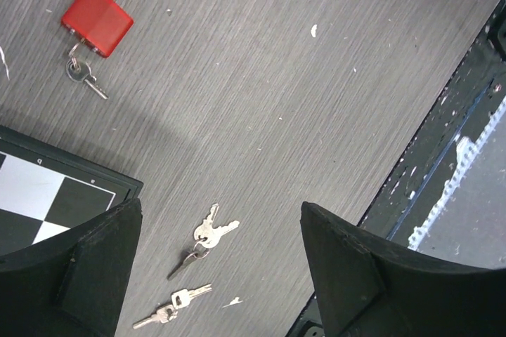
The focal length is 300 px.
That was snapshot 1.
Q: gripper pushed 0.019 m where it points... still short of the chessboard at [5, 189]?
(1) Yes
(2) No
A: 1
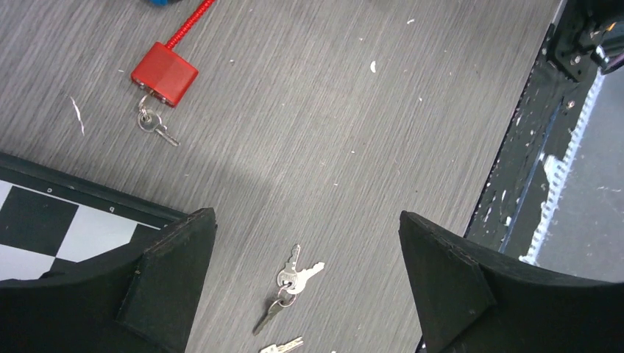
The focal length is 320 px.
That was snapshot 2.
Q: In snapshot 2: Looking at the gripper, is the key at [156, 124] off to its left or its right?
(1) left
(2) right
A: 1
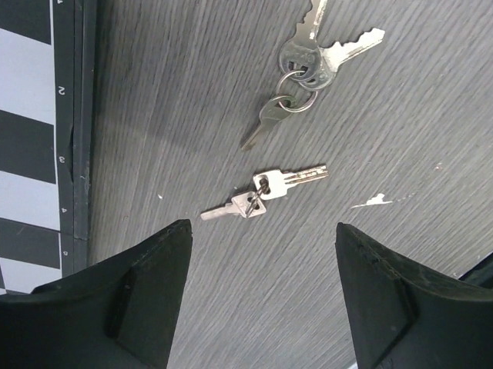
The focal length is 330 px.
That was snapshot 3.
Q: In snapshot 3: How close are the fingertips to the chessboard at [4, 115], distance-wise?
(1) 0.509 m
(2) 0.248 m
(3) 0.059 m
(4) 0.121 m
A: 4
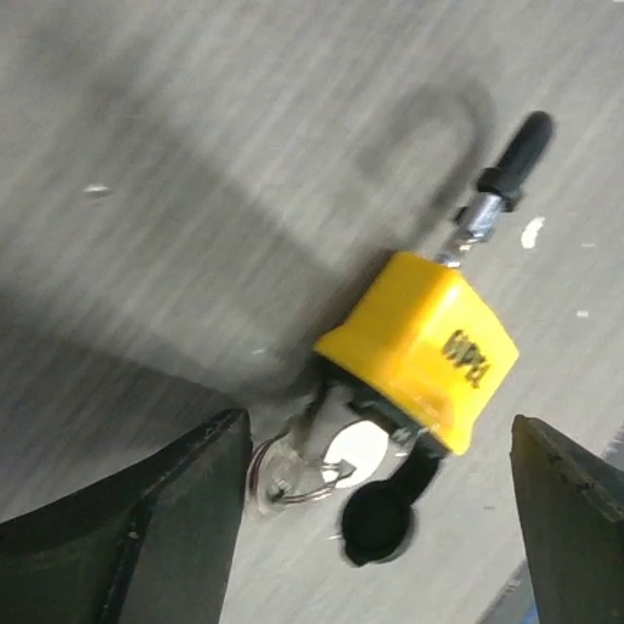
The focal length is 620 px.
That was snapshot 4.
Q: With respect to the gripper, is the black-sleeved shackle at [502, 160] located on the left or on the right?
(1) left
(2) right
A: 2
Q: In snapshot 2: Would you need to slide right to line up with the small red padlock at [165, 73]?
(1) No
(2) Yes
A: 1
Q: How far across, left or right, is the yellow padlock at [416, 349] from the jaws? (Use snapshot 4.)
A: Right: 0.010 m
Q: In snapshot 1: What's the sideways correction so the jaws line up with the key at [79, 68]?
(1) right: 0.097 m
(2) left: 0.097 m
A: 2
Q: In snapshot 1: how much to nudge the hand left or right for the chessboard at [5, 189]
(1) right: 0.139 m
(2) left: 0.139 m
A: 2
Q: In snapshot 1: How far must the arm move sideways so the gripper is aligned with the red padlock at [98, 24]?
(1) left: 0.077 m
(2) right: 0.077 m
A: 1
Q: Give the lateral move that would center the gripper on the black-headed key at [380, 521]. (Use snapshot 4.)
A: Right: 0.001 m
